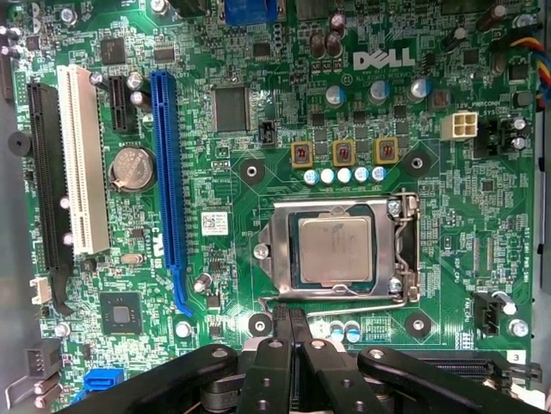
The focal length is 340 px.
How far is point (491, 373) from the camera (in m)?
0.151
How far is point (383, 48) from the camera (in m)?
0.150
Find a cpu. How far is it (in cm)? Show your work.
Pixel: (335, 250)
Edges: (300, 251), (370, 249)
Span in pixels = √((370 - 300)² + (251 - 249)²) = 70 px
Real span ≈ 3.2 cm
Distance = focal length · real span / span in pixels = 340 · 3.2 / 70 = 15.5 cm
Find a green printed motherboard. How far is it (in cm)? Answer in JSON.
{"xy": [214, 260], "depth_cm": 16.7}
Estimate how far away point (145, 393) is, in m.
0.085
